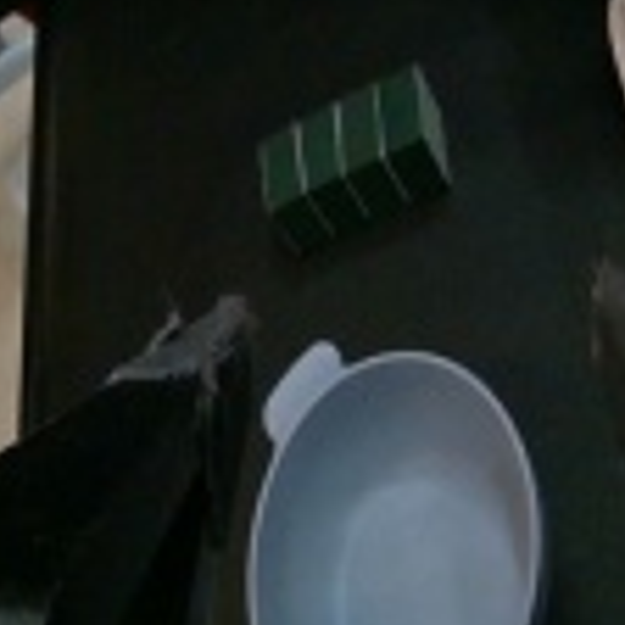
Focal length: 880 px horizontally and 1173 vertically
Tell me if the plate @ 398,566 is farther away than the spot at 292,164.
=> no
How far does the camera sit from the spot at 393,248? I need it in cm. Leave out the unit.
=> 47
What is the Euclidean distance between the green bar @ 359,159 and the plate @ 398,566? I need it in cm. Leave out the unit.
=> 16
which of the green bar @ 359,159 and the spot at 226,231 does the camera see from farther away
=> spot at 226,231
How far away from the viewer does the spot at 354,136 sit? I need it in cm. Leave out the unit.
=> 46
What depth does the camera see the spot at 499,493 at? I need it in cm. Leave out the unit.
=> 36
